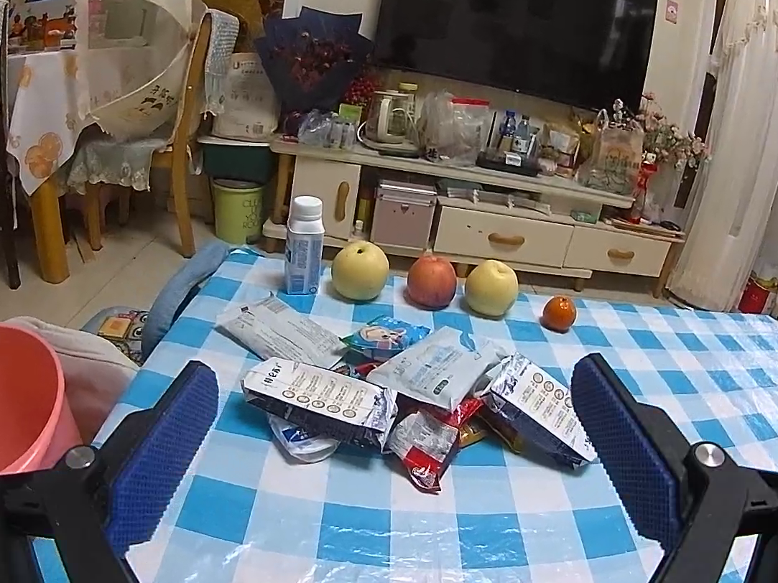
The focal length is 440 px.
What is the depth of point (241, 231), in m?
1.710
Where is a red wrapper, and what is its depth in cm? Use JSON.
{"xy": [426, 439], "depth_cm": 36.5}
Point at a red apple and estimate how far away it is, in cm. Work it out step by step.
Pixel: (429, 277)
Edges: (427, 307), (436, 256)
Apparent size = √((436 − 427)² + (307 − 256)²) = 52 px
True size ≈ 7.4 cm
Depth = focal length × true size ÷ apparent size = 440 × 7.4 ÷ 52 = 62.6 cm
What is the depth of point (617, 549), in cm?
27.9
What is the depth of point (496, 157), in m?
1.678
